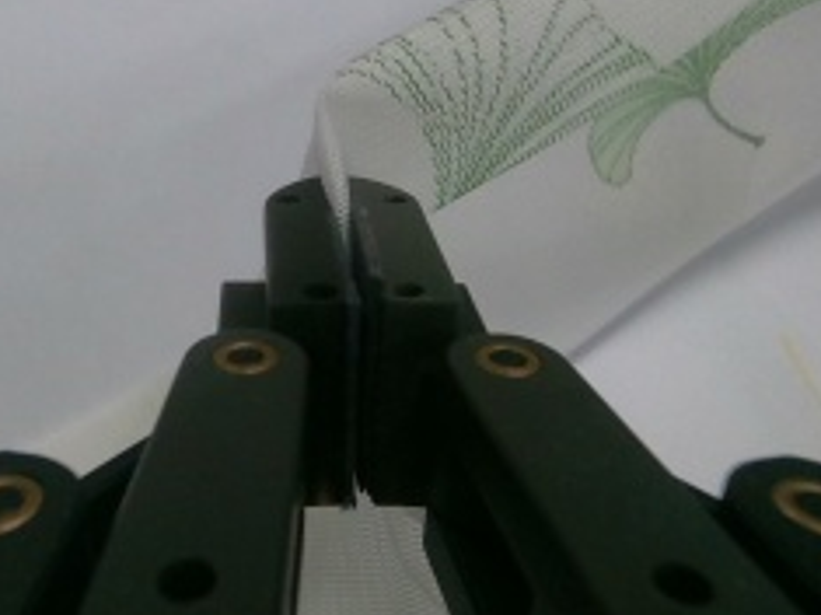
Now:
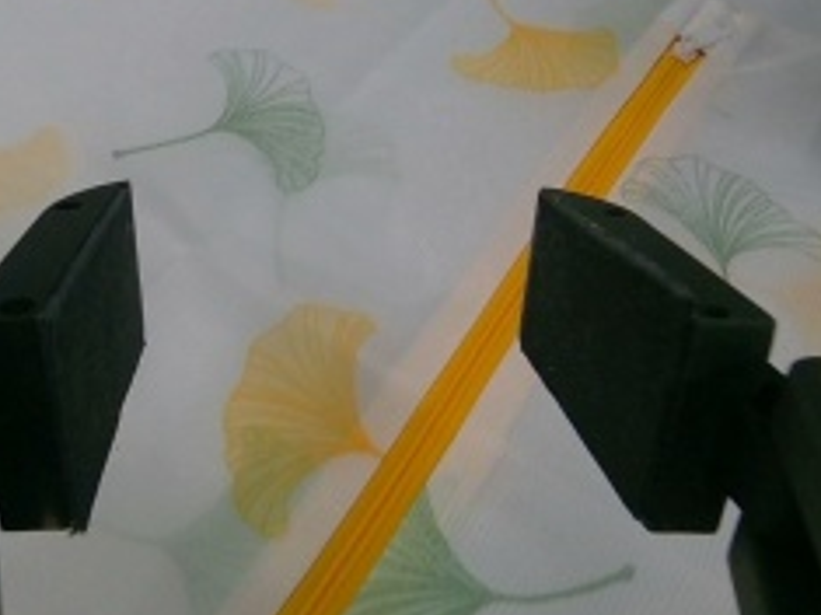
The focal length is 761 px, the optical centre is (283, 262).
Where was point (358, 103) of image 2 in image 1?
out of view
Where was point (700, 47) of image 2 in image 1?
out of view
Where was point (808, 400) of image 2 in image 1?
on the gripper
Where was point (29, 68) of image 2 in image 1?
out of view
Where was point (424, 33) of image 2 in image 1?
out of view
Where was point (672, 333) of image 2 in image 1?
on the gripper
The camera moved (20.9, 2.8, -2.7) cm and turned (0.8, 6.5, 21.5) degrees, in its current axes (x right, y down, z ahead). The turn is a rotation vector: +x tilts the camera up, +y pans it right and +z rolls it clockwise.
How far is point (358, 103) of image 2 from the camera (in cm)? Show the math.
Match in image 1: out of view, so can't triangulate
Estimated depth ≈ 22.8 cm
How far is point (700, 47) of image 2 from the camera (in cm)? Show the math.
Match in image 1: out of view, so can't triangulate
Estimated depth ≈ 24.9 cm
